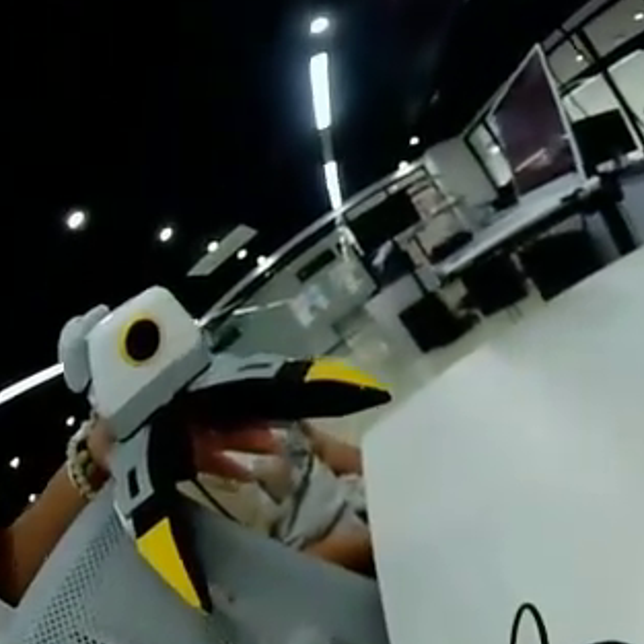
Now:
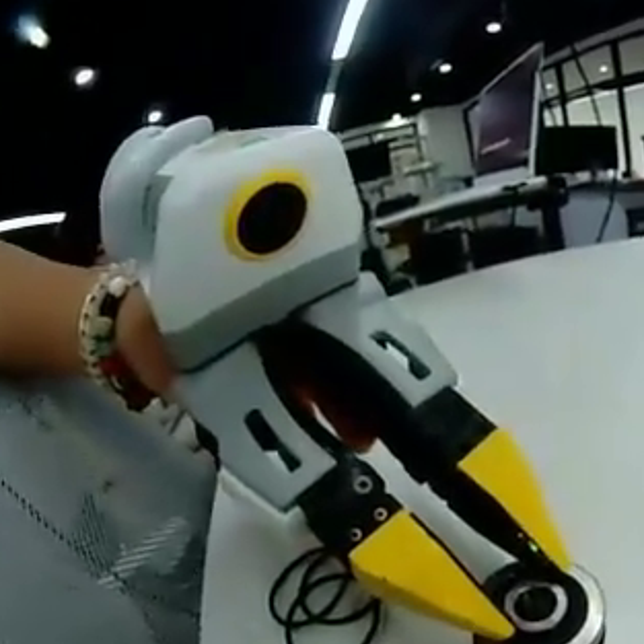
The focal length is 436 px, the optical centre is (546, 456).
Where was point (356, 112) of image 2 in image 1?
[363, 171]
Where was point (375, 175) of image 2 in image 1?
[405, 225]
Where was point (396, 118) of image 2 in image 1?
[403, 166]
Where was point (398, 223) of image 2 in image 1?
[470, 262]
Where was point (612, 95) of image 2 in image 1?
[599, 80]
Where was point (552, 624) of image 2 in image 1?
out of view
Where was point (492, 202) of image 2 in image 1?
[553, 216]
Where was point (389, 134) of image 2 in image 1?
[403, 183]
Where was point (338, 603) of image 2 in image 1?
out of view
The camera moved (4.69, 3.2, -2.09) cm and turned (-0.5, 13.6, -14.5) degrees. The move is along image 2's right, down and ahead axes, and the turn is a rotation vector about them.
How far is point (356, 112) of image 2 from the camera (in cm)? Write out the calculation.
Same point in image 1: (363, 171)
Lens distortion: too large to triangulate
Depth ≈ 348.3 cm
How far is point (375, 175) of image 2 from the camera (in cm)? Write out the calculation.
Same point in image 1: (405, 225)
Lens distortion: too large to triangulate
Depth ≈ 284.8 cm
